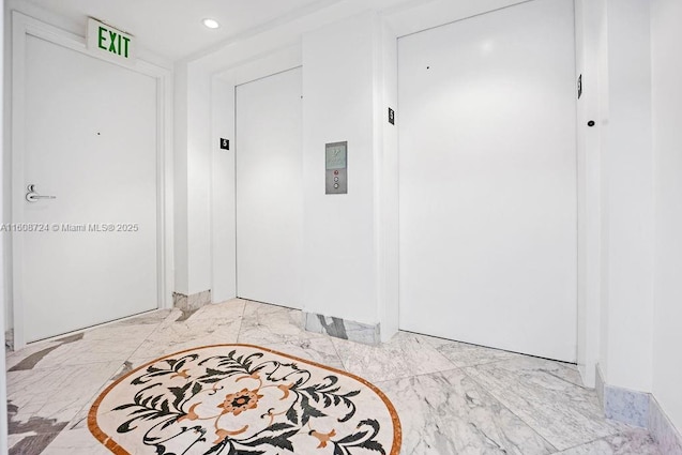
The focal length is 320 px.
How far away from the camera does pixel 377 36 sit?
227 cm

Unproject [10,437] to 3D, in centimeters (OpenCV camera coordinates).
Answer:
(-141, 89, 135)

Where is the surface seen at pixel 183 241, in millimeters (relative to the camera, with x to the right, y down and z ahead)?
(-1573, 139, 3163)

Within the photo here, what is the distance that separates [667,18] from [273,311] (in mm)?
3128

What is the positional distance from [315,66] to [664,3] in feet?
6.44

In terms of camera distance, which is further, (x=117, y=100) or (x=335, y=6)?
(x=117, y=100)

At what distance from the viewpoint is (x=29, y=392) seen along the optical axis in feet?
5.61

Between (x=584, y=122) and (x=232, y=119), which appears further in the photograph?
(x=232, y=119)

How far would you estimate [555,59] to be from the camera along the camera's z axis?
2000 millimetres

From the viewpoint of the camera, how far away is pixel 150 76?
121 inches

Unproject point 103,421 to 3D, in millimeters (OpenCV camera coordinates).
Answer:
(-1103, 899, 1469)

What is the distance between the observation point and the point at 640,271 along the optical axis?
1.37 metres

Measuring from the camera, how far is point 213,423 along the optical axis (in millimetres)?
1452

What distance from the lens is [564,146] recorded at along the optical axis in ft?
6.54

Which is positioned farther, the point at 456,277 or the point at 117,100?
the point at 117,100

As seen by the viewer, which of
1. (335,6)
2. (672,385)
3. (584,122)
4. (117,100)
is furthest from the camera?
(117,100)

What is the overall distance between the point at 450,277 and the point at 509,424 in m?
1.07

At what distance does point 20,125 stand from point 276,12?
202 centimetres

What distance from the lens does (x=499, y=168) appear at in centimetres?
218

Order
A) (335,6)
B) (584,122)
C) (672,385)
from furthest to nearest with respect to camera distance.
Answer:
(335,6), (584,122), (672,385)

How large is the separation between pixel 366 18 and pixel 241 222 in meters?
2.28

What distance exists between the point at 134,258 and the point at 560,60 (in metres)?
3.74

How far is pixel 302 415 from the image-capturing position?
1.50 meters
